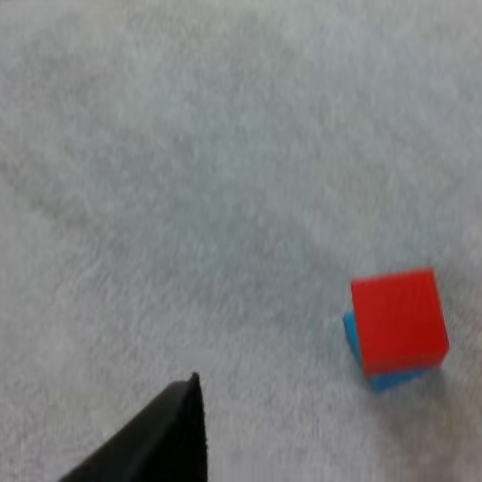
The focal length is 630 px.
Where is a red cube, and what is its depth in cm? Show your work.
Pixel: (401, 326)
Endpoints: (392, 274), (408, 368)
Size in the image = √((408 - 392)² + (368 - 274)²) = 95 px
True size ≈ 4.6 cm
Distance = focal length × true size / size in the image = 630 × 4.6 / 95 = 30.5 cm
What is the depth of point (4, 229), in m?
0.41
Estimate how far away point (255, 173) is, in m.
0.40
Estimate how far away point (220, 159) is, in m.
0.41
